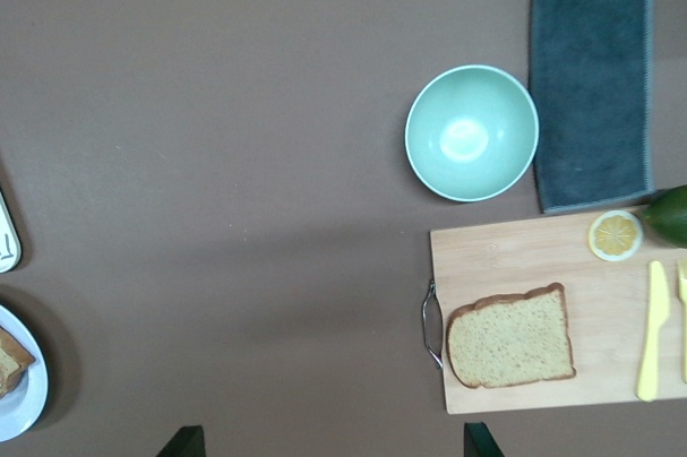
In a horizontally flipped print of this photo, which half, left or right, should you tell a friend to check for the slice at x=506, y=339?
Left.
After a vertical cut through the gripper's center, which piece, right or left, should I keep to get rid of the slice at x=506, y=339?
Left.
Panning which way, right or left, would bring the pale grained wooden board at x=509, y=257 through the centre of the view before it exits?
Right.
